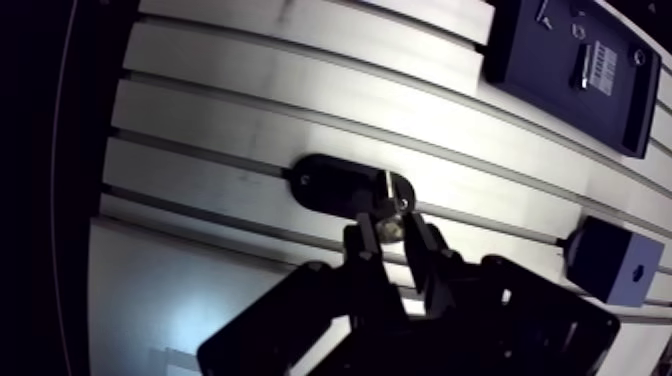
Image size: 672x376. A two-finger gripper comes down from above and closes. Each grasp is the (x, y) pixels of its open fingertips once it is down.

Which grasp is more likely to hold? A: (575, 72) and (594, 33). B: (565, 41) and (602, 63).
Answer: B

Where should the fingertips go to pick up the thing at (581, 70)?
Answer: [[575, 99], [589, 36]]

